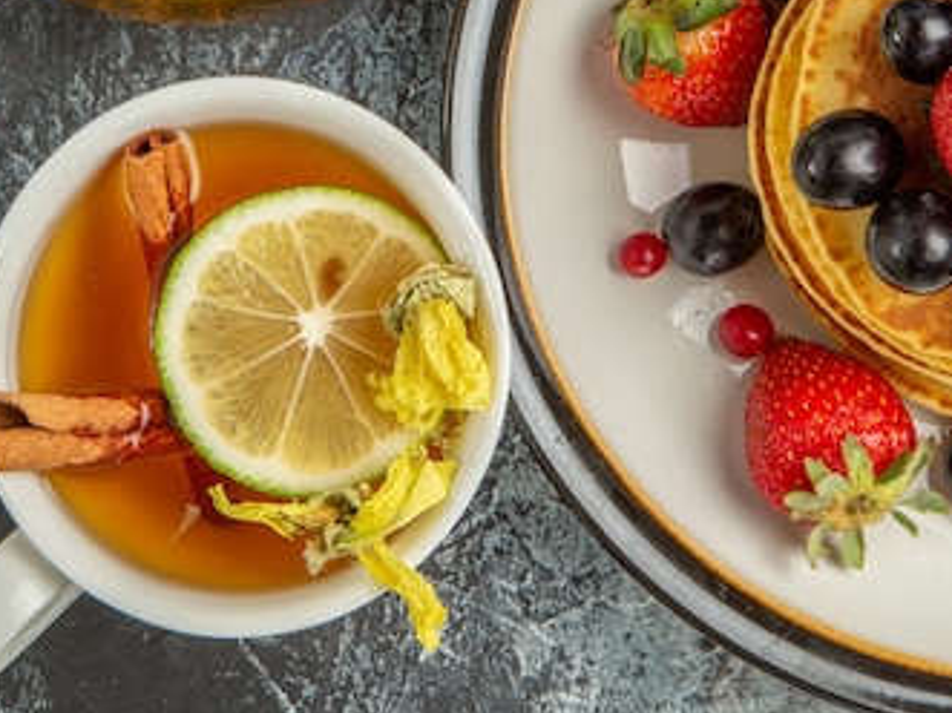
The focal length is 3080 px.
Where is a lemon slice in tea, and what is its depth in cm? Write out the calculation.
Pixel: (289, 337)
Endpoints: (257, 490), (317, 188)
Span in pixels = sqrt((317 - 257)^2 + (490 - 188)^2) = 308 px
Physical span ≈ 5.8 cm
Depth = focal length * physical span / span in pixels = 3080 * 5.8 / 308 = 58.0 cm
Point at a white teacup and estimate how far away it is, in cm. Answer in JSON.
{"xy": [35, 504], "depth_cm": 57.4}
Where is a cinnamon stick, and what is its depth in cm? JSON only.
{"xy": [53, 429], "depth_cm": 57.7}
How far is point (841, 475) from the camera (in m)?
0.611
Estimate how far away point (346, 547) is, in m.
0.567
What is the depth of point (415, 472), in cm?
56.5
